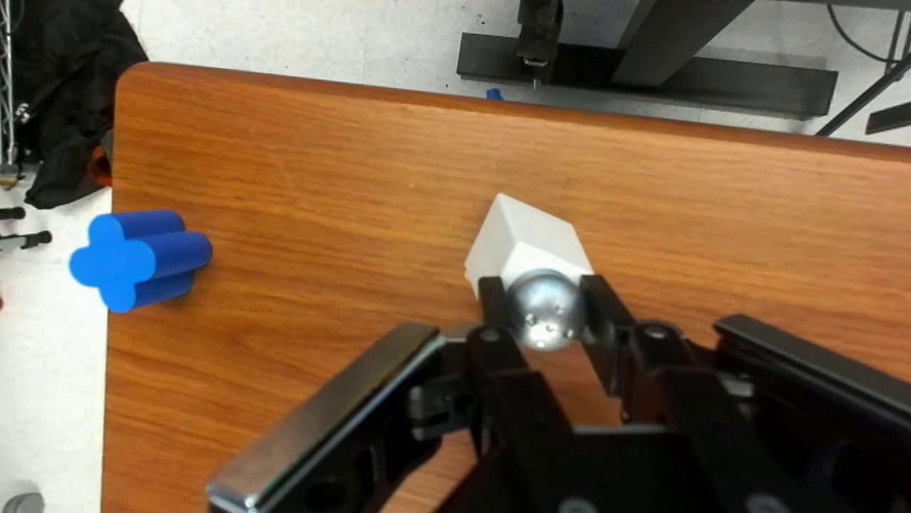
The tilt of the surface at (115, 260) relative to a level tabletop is 2°.
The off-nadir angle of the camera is 12°.
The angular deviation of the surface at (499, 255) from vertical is 20°.
